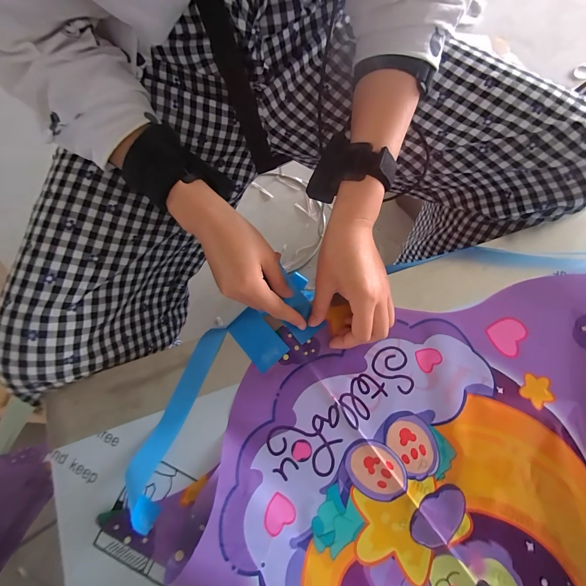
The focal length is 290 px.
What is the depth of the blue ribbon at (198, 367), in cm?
31.5
